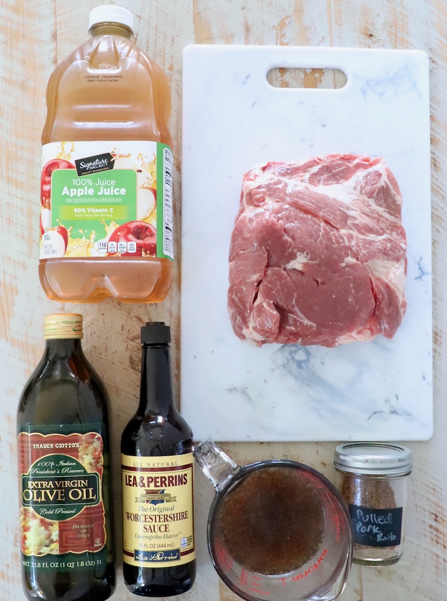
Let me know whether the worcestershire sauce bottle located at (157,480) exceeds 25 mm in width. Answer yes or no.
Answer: yes
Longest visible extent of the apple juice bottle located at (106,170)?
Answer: 268 mm
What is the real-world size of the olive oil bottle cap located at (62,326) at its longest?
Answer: 34 mm
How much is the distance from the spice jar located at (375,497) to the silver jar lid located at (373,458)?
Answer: 37 mm
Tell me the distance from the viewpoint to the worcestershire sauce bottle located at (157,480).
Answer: 767 mm
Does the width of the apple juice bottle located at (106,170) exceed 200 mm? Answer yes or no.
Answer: no
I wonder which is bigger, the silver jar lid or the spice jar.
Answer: the spice jar
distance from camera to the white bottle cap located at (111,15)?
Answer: 815 mm
